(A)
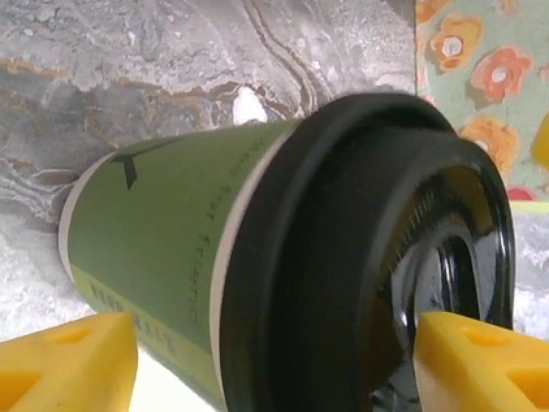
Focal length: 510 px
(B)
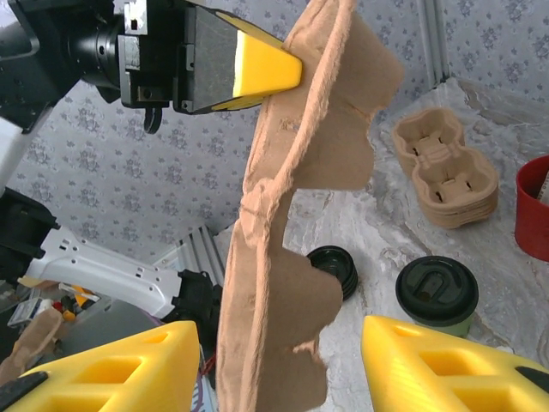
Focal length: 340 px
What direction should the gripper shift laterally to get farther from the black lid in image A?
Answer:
left
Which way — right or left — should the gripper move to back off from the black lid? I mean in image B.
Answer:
left
